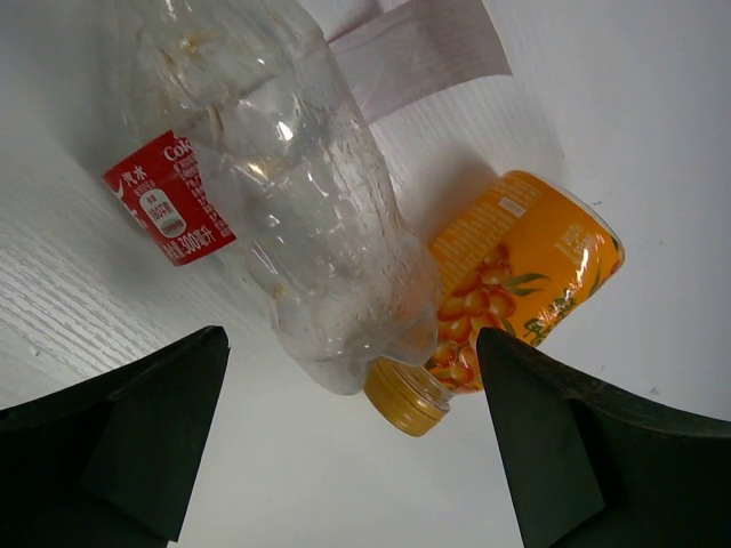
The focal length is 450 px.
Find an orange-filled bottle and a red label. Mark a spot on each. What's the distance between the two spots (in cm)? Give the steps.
Orange-filled bottle: pixel (520, 268), depth ≈ 16.6 cm
Red label: pixel (174, 203), depth ≈ 11.4 cm
Gap across the image ≈ 10.7 cm
Depth gap = 16.6 - 11.4 = 5.2 cm
Straight-line distance = sqrt(gap across the image^2 + depth gap^2) = sqrt(10.7^2 + 5.2^2) = 11.9 cm
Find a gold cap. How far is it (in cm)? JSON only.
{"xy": [408, 397], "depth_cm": 18.9}
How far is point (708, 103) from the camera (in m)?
0.250
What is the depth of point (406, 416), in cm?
19.2
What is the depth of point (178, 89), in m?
0.111
